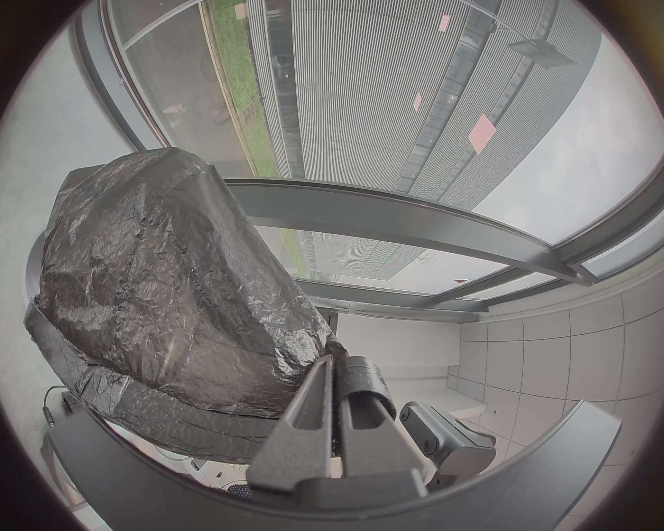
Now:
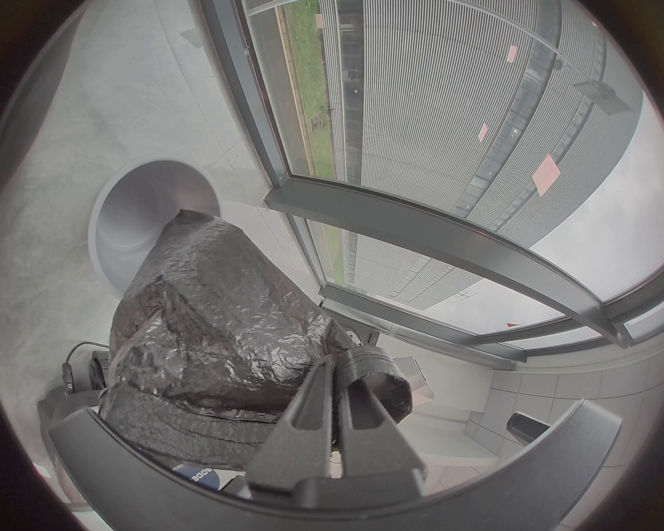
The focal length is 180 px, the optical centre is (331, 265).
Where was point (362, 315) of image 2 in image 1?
[319, 300]
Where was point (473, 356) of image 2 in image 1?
[435, 315]
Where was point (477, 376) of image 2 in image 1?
[444, 333]
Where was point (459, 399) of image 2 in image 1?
[432, 357]
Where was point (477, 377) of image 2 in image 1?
[445, 333]
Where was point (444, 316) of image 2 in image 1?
[394, 284]
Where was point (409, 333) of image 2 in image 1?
[368, 306]
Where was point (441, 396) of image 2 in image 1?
[414, 358]
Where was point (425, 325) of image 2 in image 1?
[379, 296]
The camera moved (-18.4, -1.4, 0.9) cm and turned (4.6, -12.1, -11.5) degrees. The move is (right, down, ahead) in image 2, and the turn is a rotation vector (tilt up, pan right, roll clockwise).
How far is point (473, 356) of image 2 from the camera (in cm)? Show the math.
Same point in image 1: (435, 315)
Lens distortion: too large to triangulate
Depth ≈ 190.2 cm
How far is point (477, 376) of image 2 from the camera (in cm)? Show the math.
Same point in image 1: (444, 333)
Lens distortion: too large to triangulate
Depth ≈ 206.1 cm
